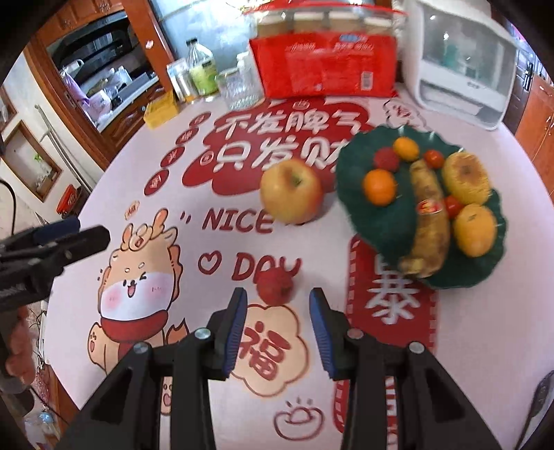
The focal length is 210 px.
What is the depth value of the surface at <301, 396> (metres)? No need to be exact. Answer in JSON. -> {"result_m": 0.15}
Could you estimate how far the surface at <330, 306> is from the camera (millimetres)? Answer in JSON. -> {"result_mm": 182}
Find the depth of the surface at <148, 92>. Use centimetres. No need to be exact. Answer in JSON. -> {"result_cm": 110}
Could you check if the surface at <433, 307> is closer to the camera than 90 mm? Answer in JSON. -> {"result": false}
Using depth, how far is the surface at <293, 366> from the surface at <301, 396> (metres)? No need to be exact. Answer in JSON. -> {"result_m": 0.03}
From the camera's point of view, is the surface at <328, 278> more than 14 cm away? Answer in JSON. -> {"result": true}
